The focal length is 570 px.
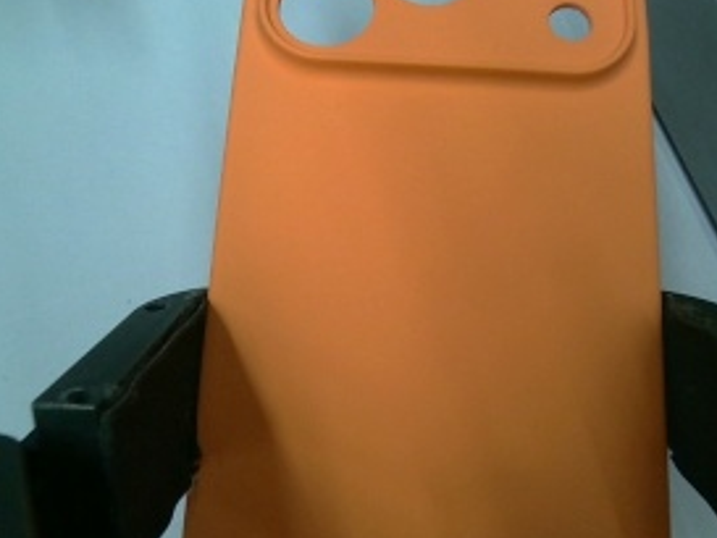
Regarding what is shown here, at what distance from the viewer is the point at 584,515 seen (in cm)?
7.5

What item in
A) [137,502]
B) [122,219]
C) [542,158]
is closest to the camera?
[137,502]

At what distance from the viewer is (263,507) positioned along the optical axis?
0.077 metres

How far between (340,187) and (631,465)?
0.186 ft

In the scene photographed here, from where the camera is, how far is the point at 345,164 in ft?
0.282

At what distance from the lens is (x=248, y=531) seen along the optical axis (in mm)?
76

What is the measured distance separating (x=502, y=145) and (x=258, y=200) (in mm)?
37

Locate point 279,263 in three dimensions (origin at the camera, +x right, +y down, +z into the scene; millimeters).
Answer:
(-11, -1, 84)

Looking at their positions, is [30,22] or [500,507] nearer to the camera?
[500,507]

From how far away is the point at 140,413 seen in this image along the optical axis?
6.4cm

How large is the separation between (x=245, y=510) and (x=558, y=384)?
4.6 cm

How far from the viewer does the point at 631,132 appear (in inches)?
3.37

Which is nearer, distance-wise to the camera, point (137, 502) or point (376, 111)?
point (137, 502)

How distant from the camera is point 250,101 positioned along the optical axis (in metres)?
0.088

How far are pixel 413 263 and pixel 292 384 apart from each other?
2.4 cm

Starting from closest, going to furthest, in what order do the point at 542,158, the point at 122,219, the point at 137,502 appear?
the point at 137,502
the point at 542,158
the point at 122,219

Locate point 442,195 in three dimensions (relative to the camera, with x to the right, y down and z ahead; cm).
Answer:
(1.2, -1.1, 8.4)

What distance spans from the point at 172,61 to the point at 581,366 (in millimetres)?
142

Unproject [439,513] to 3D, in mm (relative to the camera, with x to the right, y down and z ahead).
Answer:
(11, 33, 75)

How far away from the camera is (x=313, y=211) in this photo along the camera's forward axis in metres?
0.085

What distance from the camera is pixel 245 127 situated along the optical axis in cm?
8.8

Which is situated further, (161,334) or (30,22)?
(30,22)

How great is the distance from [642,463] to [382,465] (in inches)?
1.41
